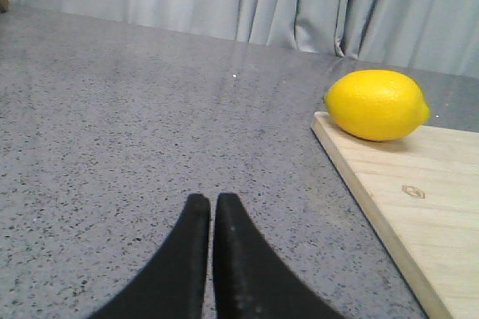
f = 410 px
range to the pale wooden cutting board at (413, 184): 327 millimeters
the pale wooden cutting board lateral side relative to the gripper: right
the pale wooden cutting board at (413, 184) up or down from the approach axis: down
